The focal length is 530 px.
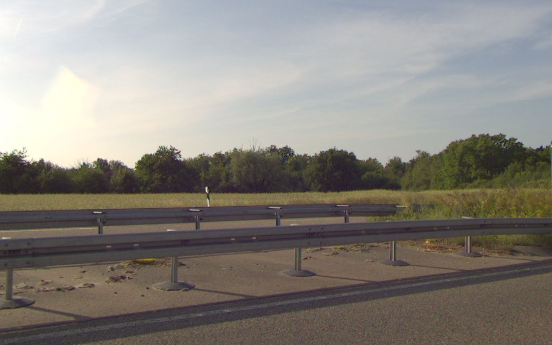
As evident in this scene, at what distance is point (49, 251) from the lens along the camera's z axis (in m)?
5.46

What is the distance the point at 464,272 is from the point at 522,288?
3.26 ft

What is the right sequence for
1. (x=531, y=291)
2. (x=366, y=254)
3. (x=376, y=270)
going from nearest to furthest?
1. (x=531, y=291)
2. (x=376, y=270)
3. (x=366, y=254)

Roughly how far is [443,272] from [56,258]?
5352 mm

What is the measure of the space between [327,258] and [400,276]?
64.1 inches

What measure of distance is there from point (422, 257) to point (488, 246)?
6.46ft

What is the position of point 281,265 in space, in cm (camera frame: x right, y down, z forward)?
(6, 130, 778)

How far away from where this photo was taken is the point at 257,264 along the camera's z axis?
8.15 meters

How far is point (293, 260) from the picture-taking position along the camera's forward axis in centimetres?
784

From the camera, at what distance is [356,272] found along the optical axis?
7.65 meters

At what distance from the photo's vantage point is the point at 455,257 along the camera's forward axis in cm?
926

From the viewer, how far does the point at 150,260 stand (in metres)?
8.14

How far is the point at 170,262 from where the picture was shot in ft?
26.0

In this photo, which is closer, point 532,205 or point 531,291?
point 531,291

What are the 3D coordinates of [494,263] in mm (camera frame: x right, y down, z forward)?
(3383, 1377, 8686)

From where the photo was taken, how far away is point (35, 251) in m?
5.36

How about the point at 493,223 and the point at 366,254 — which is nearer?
the point at 366,254

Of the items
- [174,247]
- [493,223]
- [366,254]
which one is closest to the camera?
[174,247]

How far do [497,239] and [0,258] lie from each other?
8.82m

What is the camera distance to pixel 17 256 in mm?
5223

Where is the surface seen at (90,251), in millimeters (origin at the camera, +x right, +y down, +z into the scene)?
(-2066, 844, 5708)

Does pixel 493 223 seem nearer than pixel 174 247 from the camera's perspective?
No

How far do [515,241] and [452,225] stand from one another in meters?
1.83
